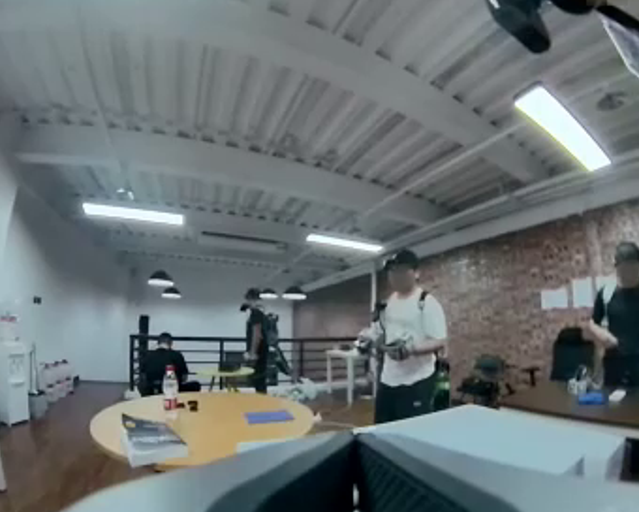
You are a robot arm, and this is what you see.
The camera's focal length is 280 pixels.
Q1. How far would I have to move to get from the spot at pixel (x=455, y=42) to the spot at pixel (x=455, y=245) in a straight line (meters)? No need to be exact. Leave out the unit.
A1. 2.7

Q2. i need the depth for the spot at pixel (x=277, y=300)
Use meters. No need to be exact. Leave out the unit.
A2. 5.0

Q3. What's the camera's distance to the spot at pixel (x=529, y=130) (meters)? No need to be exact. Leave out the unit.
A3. 2.1

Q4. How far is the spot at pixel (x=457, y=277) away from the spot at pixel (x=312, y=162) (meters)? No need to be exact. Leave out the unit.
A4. 2.4

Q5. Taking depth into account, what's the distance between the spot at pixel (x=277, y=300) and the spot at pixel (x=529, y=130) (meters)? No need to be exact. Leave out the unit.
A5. 4.3

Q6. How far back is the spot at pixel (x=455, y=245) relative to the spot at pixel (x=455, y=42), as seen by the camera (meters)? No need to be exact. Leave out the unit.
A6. 2.2

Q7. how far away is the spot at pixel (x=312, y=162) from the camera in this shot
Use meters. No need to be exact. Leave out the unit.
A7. 3.0

